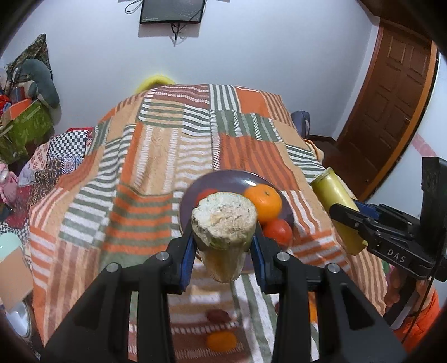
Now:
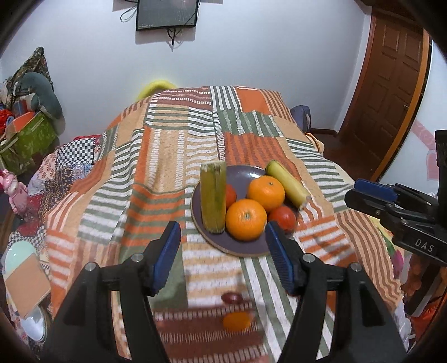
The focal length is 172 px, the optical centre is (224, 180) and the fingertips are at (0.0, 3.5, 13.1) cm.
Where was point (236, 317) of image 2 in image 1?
[221, 336]
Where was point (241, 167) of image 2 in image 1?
[236, 172]
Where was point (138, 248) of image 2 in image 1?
[119, 254]
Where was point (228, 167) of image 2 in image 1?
[222, 171]
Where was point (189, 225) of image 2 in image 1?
[175, 233]
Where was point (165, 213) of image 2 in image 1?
[150, 218]
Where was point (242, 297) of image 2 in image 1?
[228, 316]
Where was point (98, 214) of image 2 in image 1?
[81, 214]
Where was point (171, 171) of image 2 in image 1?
[161, 172]
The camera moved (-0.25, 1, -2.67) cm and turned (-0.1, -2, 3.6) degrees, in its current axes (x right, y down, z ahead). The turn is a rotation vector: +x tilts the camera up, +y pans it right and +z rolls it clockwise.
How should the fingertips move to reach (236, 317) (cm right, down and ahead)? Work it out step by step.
Match in image 1: (221, 336)
Lens distortion: too large to triangulate
Estimated depth: about 15.6 cm
Right of the camera: about 1.5 cm
Down from the camera: about 16.3 cm
From the fingertips = (right, down, depth) - fingertips = (1.5, 16.3, 15.6) - (0.0, 3.5, 13.1) = (1.5, 12.8, 2.5) cm
Between the fingers? no
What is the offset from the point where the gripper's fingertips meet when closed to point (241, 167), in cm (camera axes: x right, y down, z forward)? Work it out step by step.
Match in image 1: (236, 172)
Lens distortion: small
Corrected for the turn = (236, 172) rotated by (0.1, 2, -3.6) degrees = (242, 171)
Shift in y = 171 - 167 = 4 px, too small to triangulate
Estimated depth: about 36.1 cm
Right of the camera: about 3.7 cm
Down from the camera: about -2.8 cm
From the fingertips = (right, down, depth) - fingertips = (3.7, -2.8, 36.1) - (0.0, 3.5, 13.1) = (3.7, -6.3, 23.0) cm
Between the fingers? no
